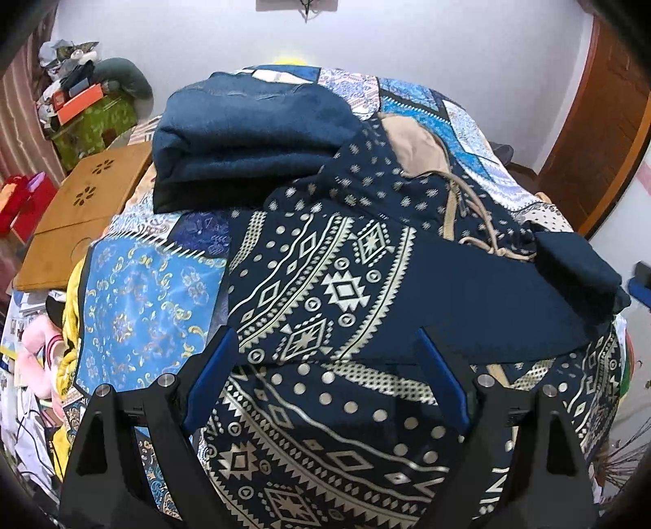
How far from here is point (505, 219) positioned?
0.270m

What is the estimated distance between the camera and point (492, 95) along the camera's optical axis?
1096 mm

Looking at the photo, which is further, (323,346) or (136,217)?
(136,217)

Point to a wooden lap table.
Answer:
[81,204]

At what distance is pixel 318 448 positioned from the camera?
123mm

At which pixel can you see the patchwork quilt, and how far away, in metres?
(134, 309), 0.186 metres

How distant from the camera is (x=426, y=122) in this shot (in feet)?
1.732

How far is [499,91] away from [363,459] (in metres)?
1.944

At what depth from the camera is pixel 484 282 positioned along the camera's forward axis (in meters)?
0.209

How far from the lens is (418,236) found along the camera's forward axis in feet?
0.758

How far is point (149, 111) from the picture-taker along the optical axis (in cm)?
104.2

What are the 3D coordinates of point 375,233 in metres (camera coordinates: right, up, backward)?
(0.046, 0.027, -0.229)

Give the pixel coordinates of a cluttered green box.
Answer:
(94, 122)

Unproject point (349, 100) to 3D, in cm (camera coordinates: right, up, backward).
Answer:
(5.7, 38.9, -50.5)

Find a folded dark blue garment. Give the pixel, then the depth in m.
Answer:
(252, 134), 0.215 m

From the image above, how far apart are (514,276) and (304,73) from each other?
671 millimetres

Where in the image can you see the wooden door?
[602, 122]

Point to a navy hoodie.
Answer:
(326, 261)

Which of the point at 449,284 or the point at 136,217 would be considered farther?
the point at 136,217

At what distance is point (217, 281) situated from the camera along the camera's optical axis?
231mm

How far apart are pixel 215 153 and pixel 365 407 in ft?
0.839

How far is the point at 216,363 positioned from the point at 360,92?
0.646 m

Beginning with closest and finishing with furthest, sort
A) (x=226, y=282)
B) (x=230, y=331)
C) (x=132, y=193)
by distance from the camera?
1. (x=230, y=331)
2. (x=226, y=282)
3. (x=132, y=193)
